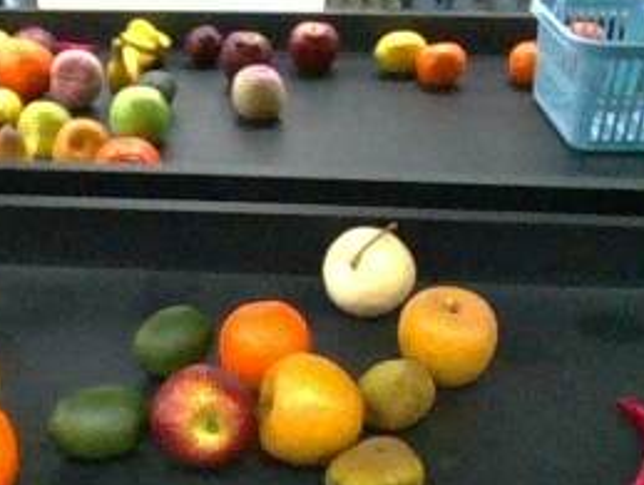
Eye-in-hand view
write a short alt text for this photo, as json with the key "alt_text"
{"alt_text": "assorted fruit spread out on two black surfaces, with part of a blue basket at the top right"}
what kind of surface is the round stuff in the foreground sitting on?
a flat, dark black surface
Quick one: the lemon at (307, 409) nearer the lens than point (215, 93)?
yes
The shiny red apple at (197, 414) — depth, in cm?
71.7 cm
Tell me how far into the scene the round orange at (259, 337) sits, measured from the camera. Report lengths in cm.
81.8 cm
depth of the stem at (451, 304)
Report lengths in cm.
87.1 cm
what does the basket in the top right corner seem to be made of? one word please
plastic
